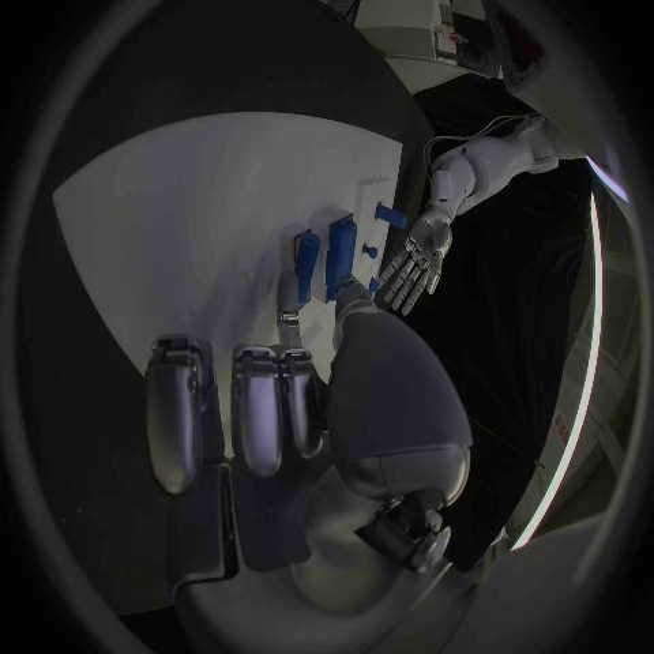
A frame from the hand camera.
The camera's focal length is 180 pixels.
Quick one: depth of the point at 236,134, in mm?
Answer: 74 mm
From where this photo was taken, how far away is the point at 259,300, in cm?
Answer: 13.8 cm
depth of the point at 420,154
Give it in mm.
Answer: 374 mm
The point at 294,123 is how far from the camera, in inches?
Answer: 3.8 in
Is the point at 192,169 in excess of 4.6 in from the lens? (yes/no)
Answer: no
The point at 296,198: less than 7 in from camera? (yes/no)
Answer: yes
